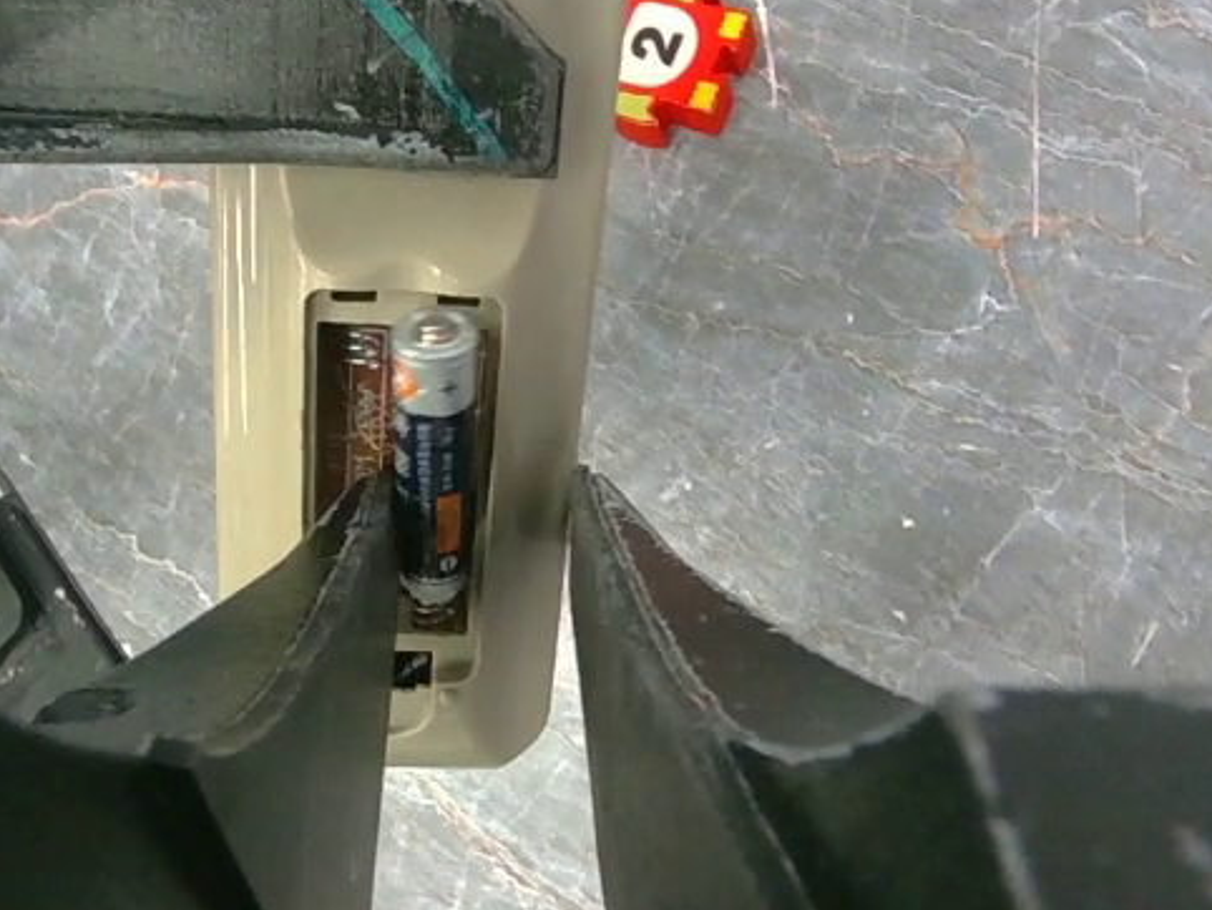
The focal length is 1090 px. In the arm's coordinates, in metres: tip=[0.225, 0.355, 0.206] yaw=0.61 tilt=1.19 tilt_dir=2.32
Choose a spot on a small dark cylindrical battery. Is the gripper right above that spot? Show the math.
Small dark cylindrical battery: at (433, 343)
Going straight down, the gripper lands at: (482, 497)
Gap right in the image ≈ 0.001 m
Gap up in the image ≈ 0.016 m
Image right, in the arm's axes = (cos(yaw), sin(yaw)) = (cos(0.61), sin(0.61)) = (0.820, 0.573)
Image up, in the arm's axes = (-sin(yaw), cos(yaw)) = (-0.573, 0.820)
Move = gap right × image right + gap up × image up = 0.001 × (0.820, 0.573) + 0.016 × (-0.573, 0.820) = (-0.008, 0.014) m
New position = tip + move = (0.225, 0.355) + (-0.008, 0.014) = (0.217, 0.369) m
Length of the move = √((-0.008)² + 0.014²) = 0.016 m
Lined up (within 0.02 m)? 0.016 < 0.02, so yes
